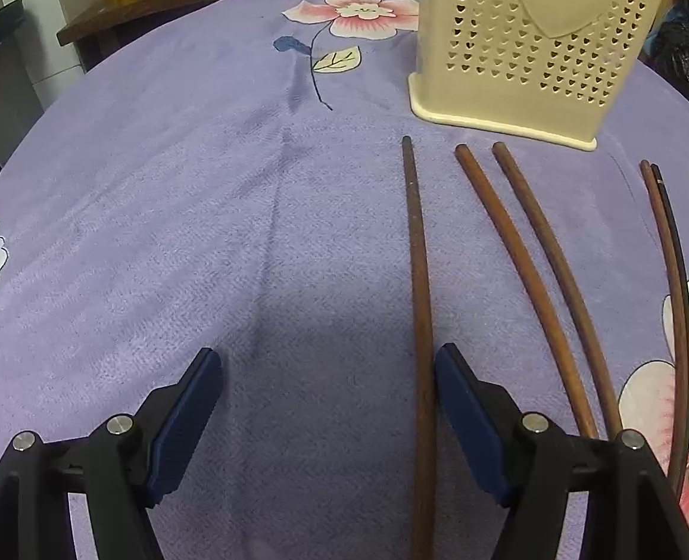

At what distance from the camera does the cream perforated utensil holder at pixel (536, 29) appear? 13.4 centimetres.
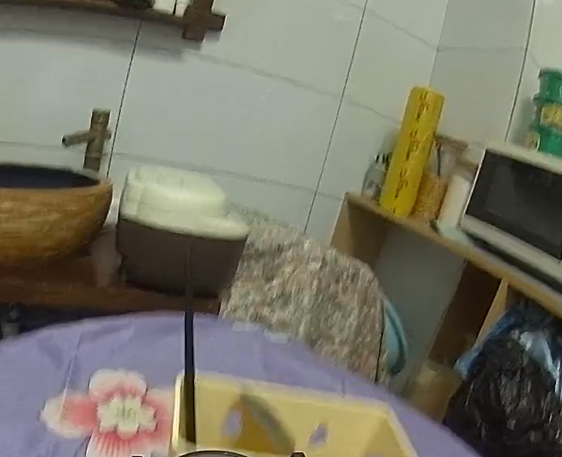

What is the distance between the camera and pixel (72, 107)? 105.1 centimetres.
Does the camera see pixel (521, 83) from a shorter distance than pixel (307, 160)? Yes.
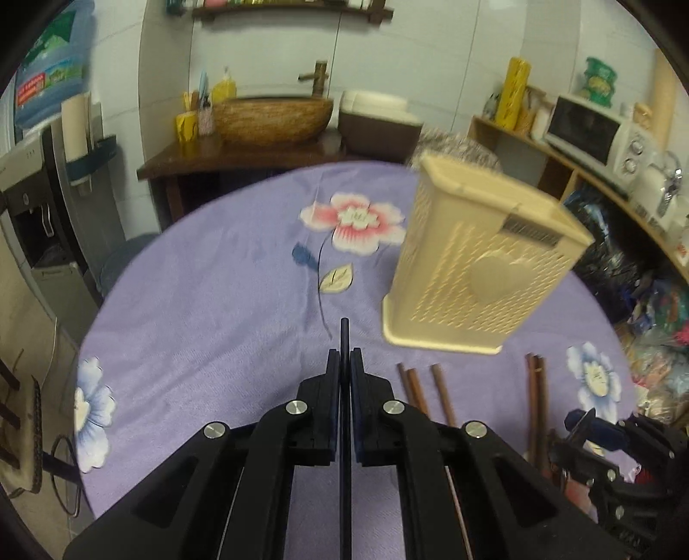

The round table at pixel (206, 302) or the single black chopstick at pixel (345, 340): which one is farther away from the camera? The round table.
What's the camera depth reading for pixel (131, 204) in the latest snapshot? 63.7 centimetres.
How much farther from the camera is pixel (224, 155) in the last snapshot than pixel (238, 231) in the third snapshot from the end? 43.6 centimetres.
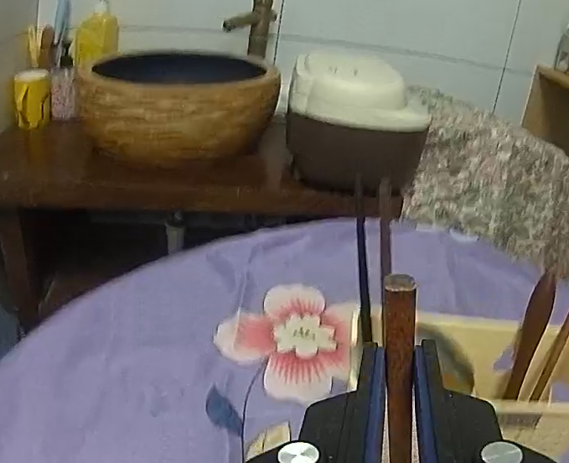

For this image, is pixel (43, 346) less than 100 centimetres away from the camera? Yes.
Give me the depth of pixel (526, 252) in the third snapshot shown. 14.9 centimetres.
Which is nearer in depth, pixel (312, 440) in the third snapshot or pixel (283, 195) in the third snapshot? Pixel (312, 440) in the third snapshot.
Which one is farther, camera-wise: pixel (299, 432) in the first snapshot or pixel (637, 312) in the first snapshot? Pixel (637, 312) in the first snapshot.
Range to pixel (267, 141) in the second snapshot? 128.4 centimetres.
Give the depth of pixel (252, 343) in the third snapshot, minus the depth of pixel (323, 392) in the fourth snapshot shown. -21.9 centimetres.
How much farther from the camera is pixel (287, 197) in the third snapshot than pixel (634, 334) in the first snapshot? 27.0 centimetres.
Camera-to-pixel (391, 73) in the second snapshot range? 137.6 centimetres.
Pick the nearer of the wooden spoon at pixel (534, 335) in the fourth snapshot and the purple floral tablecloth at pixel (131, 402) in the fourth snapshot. The wooden spoon.
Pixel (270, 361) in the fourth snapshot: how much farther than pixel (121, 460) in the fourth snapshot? 11.3 centimetres.
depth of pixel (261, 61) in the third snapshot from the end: 121.4 centimetres.
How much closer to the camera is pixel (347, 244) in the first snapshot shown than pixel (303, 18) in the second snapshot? 107.5 centimetres.
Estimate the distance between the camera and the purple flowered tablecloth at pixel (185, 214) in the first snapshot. 15.5 centimetres.
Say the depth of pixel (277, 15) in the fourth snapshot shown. 111.2 centimetres.
